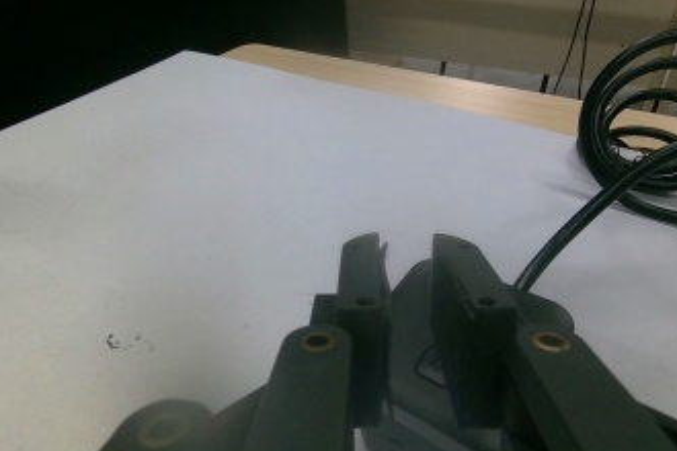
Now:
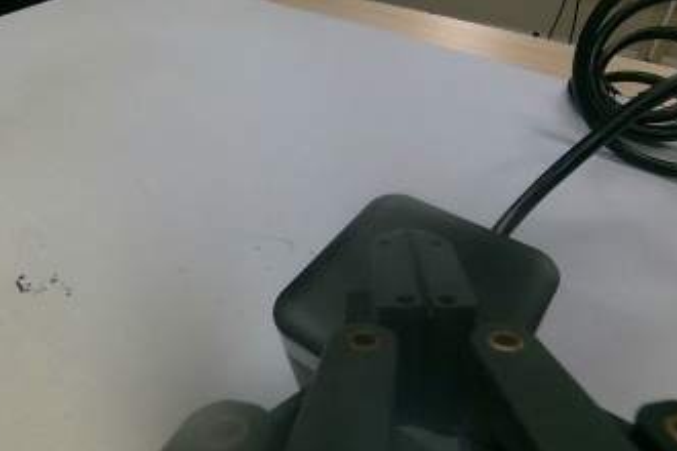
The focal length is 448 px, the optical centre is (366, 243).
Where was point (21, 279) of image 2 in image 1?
[110, 338]
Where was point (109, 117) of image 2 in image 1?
[170, 190]
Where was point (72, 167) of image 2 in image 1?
[143, 236]
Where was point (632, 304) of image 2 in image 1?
[647, 344]
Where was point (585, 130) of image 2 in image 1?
[595, 185]
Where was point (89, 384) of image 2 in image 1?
hidden
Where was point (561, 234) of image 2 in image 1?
[578, 282]
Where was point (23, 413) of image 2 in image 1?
out of view
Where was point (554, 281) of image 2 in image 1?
[570, 331]
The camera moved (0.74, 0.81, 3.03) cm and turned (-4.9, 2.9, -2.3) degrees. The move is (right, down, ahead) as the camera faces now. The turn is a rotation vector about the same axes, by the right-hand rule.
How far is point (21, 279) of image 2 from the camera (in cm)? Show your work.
In image 1: (110, 338)
Lens distortion: small
Without the rotation = (110, 338) rotated by (4.9, -2.9, 2.3) degrees = (80, 290)
Parallax in x = 80 - 21 = 59 px
Pixels from centre = 80 - 366 = -286 px
Depth = (focal length · move right - pixels from centre · move ahead) / parallax = (448 · 0.74 - (-286) · 3.03) / 59 = (331.52 - (-866.58)) / 59 = 1198.1 / 59 = 20.3 cm
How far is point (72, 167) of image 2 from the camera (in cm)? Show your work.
In image 1: (143, 236)
Lens distortion: small
Without the rotation = (143, 236) rotated by (4.9, -2.9, 2.3) degrees = (114, 187)
Parallax in x = 114 - 72 = 42 px
Pixels from centre = 114 - 366 = -252 px
Depth = (focal length · move right - pixels from centre · move ahead) / parallax = (448 · 0.74 - (-252) · 3.03) / 42 = (331.52 - (-763.56)) / 42 = 1095.08 / 42 = 26.1 cm
